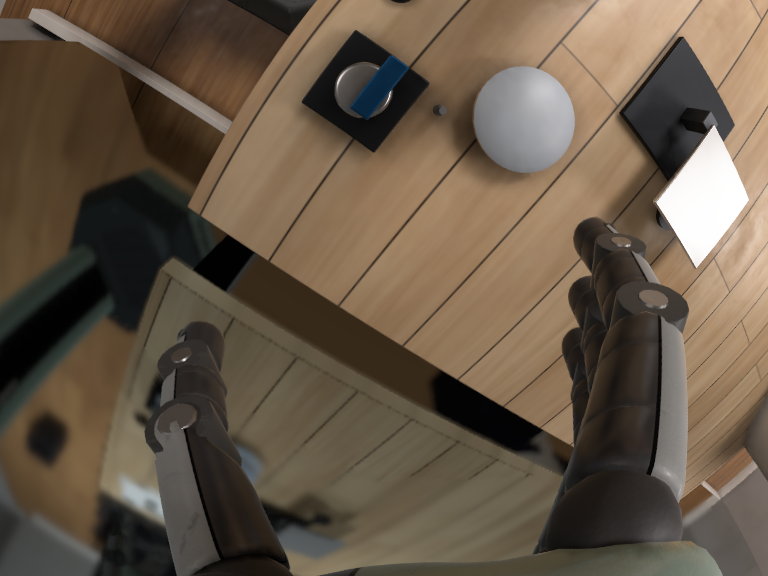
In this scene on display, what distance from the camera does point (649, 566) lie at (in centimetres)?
2.3

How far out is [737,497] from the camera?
216.9 centimetres

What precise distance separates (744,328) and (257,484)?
0.827 metres

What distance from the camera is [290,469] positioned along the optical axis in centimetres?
29.8

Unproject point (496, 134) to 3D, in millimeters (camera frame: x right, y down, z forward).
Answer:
(108, -148, 335)

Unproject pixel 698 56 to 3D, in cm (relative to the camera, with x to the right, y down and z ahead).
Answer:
(39.6, -29.1, 29.8)

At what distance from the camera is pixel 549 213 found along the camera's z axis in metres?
0.405

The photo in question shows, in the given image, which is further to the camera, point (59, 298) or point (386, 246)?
point (386, 246)

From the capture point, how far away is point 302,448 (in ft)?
1.066

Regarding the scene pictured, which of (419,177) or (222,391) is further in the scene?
(419,177)

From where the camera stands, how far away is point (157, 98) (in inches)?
27.97

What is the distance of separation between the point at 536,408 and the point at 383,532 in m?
0.350

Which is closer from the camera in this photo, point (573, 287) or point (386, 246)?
point (573, 287)

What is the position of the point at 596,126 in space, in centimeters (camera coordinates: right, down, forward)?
(23.9, -18.1, 35.5)

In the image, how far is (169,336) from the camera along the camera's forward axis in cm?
31.6

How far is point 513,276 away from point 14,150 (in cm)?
66.2

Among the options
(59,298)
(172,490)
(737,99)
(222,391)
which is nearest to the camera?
(172,490)

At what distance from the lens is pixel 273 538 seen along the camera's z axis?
63 mm

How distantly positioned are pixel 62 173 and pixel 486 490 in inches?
27.04

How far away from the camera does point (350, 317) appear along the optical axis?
1.857 feet

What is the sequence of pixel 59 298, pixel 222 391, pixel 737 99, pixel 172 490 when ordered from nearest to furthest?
pixel 172 490, pixel 222 391, pixel 59 298, pixel 737 99

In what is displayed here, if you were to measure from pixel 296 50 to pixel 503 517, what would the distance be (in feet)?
1.956

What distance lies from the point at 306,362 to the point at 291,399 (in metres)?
0.065
